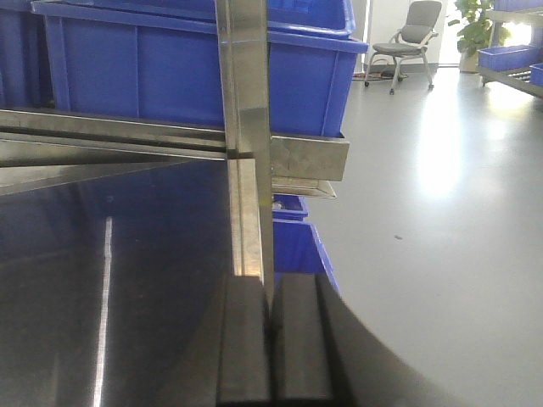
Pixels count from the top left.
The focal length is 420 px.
Comparing how far the point at (476,333) and the point at (10,189) are from the camera, the farther is the point at (476,333).
The photo places the point at (35,388) at a depth of 26.4 cm.
The point at (230,381) is at a depth of 7.8 cm.
As for the point at (450,253) and the point at (107,368), the farther away is the point at (450,253).
Relative to the camera, the point at (411,215) sits at a depth of 203.0 cm.
As the crow flies, the point at (107,368) to the point at (35,388) is 4.3 cm.
The point at (230,381) and the point at (476,333) sit about 152.7 cm from each other.
